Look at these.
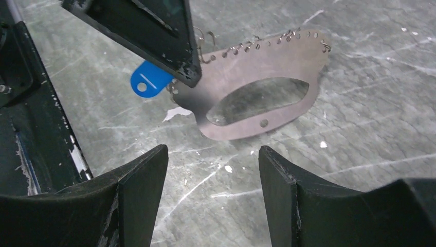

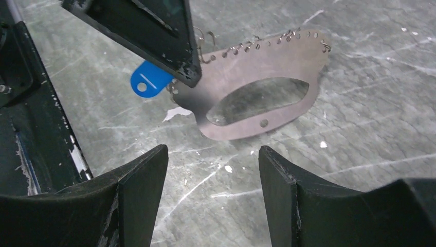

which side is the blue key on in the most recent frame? Left.
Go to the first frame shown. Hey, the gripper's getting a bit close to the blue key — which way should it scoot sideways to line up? Left.
